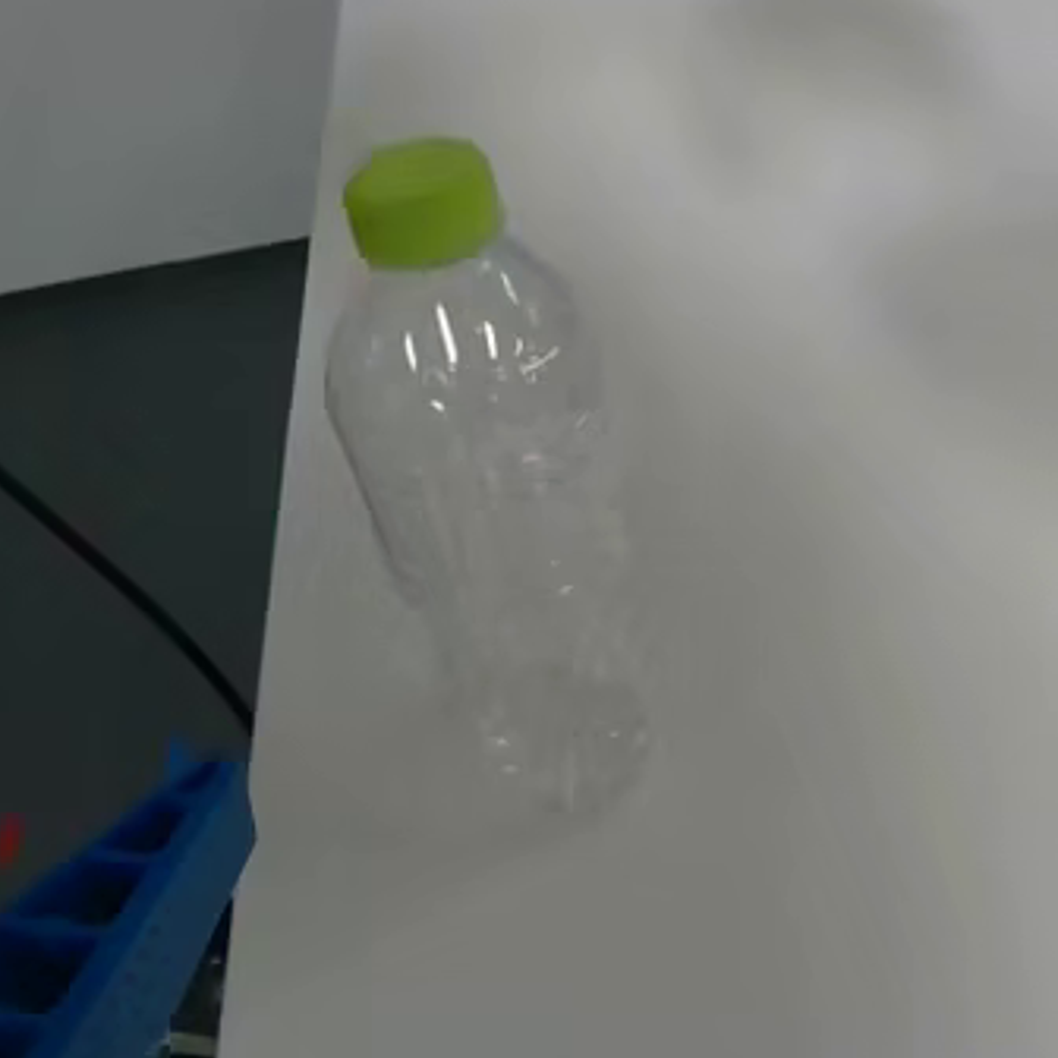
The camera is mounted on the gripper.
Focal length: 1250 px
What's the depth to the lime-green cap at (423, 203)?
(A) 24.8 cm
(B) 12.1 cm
A
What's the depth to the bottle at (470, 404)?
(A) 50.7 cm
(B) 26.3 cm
B
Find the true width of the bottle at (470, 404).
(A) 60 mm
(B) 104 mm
A
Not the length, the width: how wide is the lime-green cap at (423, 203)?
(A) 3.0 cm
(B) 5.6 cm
A
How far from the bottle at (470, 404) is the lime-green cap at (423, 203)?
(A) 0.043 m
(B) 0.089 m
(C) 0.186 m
A
